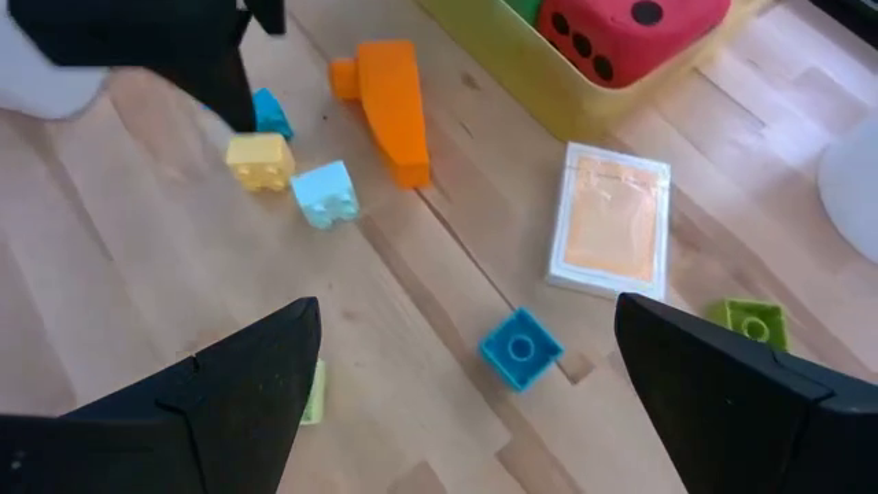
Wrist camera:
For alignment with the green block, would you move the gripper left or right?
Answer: Right!
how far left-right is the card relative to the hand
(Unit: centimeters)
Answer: It's 9.3 cm to the right.
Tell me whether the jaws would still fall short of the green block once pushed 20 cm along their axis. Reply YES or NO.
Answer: NO.
